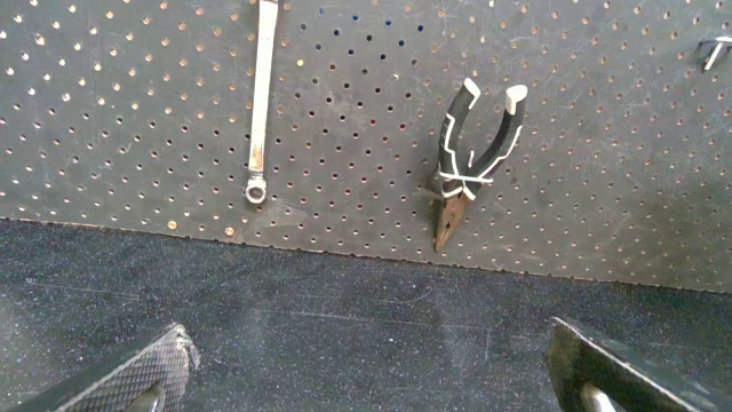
Q1. Quick sanity check: is the silver wrench closer than 0.2 m to the end effector tips?
A1. No

